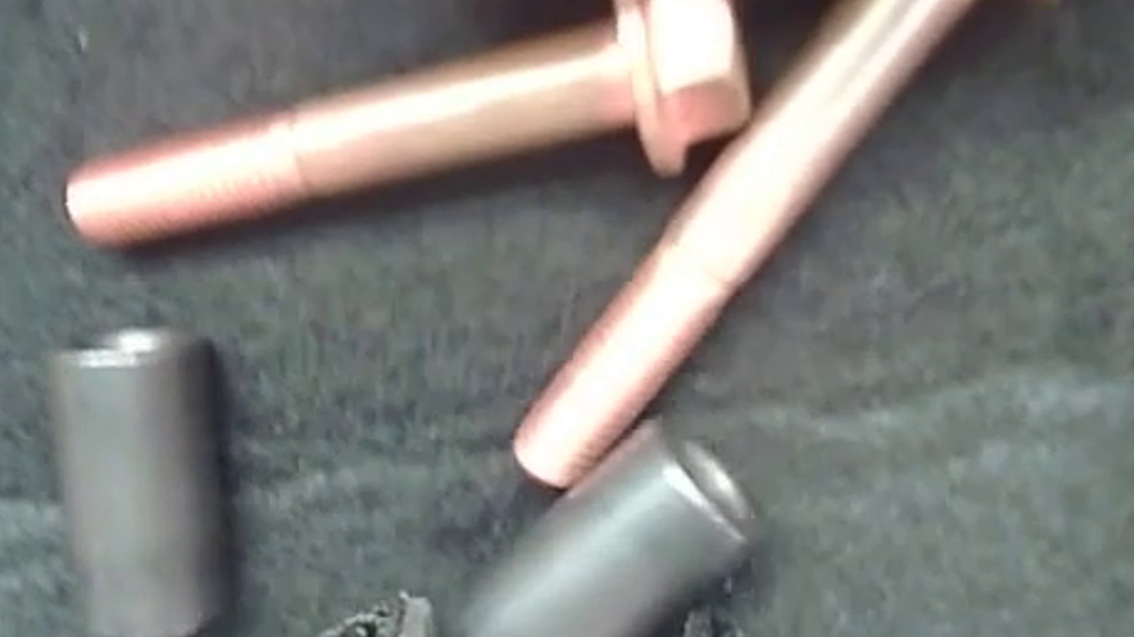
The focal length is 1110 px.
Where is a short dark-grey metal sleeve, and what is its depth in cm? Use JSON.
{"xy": [601, 574], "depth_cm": 12.4}
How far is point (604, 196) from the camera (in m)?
0.123
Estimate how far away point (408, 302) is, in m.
0.131
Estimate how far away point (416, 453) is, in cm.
13.7
